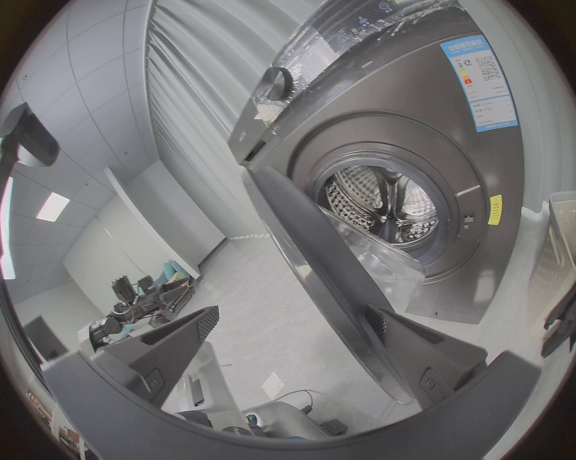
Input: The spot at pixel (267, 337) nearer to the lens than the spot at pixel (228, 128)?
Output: Yes.
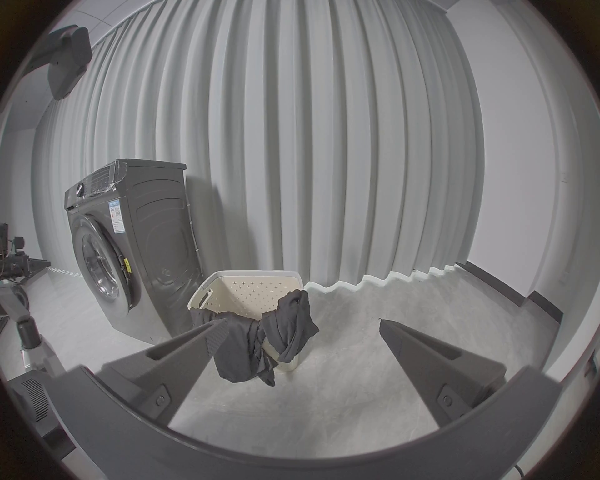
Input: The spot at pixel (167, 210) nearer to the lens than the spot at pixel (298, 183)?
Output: Yes.
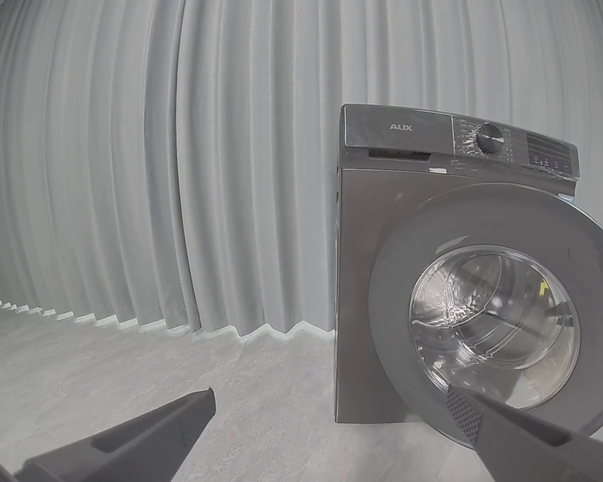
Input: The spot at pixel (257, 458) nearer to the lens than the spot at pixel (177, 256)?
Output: Yes.
